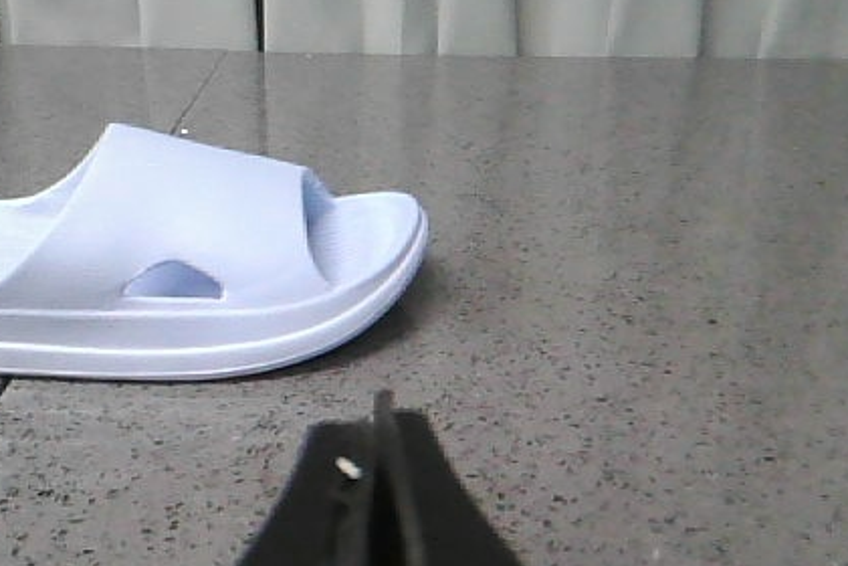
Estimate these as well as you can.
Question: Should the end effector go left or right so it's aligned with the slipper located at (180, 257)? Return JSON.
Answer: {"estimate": "left"}

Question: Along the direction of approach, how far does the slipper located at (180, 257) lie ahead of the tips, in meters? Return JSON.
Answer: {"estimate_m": 0.192}

